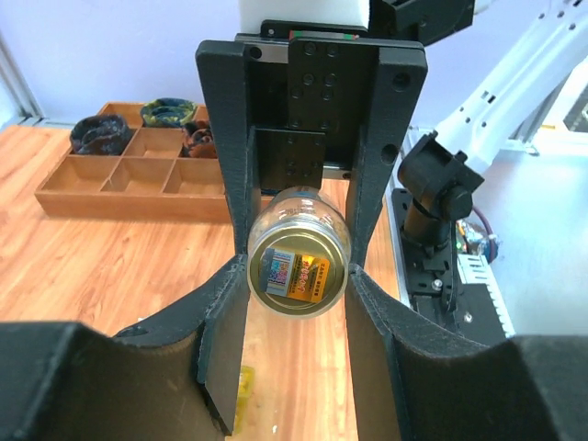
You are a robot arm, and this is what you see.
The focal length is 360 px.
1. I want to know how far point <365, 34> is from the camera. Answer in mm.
About 163 mm from the camera.
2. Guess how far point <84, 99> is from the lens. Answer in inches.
The camera is 29.1 in from point <84, 99>.
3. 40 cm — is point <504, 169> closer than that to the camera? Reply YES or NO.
NO
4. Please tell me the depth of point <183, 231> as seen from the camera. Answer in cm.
Looks like 51.0 cm.
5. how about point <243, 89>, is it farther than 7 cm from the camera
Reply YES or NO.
YES
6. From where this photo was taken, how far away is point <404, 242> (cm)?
The camera is 49.7 cm from point <404, 242>.
